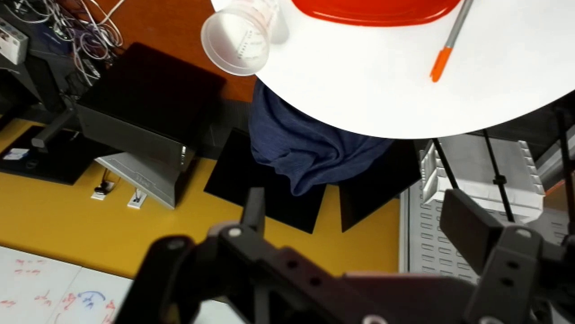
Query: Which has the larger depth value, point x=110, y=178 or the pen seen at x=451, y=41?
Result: point x=110, y=178
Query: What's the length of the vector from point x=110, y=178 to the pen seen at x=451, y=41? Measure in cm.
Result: 200.3cm
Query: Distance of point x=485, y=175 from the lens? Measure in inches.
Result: 55.7in
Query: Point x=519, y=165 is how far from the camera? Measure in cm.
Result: 147.2cm
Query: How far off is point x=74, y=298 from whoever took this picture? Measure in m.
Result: 1.561m
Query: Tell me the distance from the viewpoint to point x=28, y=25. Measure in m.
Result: 1.655m
